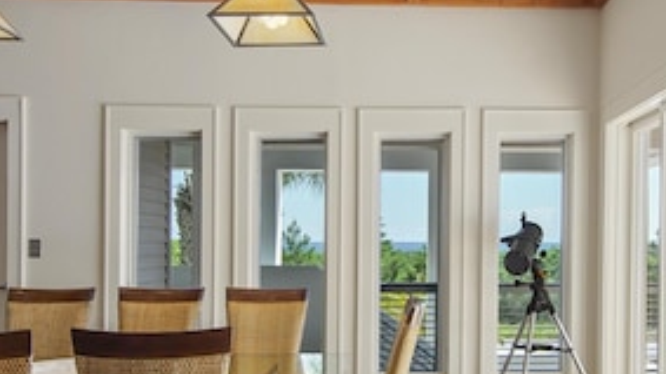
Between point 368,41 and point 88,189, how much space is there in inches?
80.3

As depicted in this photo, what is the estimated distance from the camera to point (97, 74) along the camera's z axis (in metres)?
4.81

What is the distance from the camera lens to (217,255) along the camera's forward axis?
182 inches

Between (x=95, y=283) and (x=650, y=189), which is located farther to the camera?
(x=95, y=283)

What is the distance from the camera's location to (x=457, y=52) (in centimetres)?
450

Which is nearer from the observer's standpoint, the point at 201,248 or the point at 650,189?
the point at 650,189

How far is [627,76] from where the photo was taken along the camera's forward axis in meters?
3.76

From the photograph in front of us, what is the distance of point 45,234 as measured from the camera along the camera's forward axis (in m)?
4.79

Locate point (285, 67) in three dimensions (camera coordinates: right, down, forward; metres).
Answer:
(-0.27, -0.77, 4.65)

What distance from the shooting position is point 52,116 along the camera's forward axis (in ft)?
15.8

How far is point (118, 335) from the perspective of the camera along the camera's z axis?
200 centimetres

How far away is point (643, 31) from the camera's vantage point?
351 centimetres

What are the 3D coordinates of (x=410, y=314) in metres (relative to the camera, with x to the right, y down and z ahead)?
(0.32, 0.50, 2.71)

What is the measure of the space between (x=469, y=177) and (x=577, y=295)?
3.46ft

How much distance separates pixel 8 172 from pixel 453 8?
9.95ft

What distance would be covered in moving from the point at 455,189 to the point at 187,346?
2.80m

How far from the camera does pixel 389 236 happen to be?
4669 millimetres

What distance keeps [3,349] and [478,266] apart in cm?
302

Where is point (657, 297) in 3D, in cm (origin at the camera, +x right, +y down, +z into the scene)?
(179, 61, 356)

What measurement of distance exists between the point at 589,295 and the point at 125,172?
3.14 m
